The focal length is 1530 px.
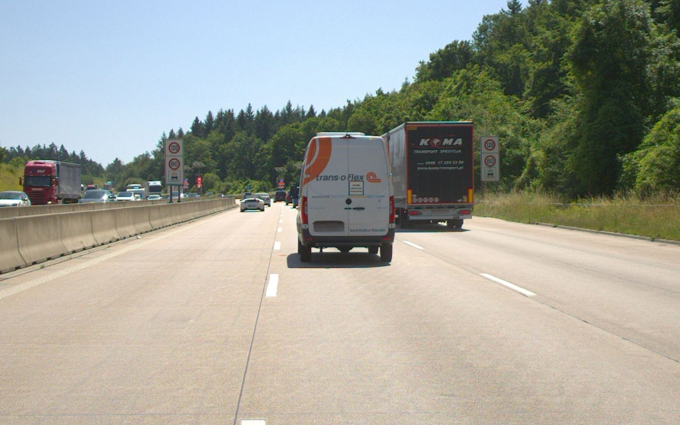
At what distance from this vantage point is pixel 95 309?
1921 centimetres

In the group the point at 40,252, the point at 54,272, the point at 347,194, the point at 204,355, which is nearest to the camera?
the point at 204,355

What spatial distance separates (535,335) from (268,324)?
309cm

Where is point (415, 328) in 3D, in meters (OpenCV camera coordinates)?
(0.82, 1.25, 16.57)

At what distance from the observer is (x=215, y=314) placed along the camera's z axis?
18368mm

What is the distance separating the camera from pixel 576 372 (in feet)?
41.5

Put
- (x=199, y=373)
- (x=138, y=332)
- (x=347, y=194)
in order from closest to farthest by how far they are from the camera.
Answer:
1. (x=199, y=373)
2. (x=138, y=332)
3. (x=347, y=194)

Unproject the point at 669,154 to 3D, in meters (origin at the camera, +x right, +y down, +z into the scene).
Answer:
(12.90, -2.26, 59.95)

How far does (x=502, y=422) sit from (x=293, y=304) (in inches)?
394

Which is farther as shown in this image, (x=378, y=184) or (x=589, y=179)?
(x=589, y=179)

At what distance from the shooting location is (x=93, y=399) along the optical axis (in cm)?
1105

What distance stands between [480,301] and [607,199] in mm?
45080

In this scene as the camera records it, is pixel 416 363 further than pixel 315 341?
No

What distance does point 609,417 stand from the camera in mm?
10131

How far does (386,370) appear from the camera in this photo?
12.7 m

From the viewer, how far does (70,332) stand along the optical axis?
1606cm

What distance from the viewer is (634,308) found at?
19.1 m

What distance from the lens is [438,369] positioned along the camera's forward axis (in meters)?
12.8

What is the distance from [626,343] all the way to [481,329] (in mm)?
1979

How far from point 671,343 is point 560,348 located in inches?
47.7

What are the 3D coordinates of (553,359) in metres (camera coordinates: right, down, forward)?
(1.90, 1.30, 13.59)

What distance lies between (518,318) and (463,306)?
6.36ft

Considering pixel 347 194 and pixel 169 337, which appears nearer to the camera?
pixel 169 337
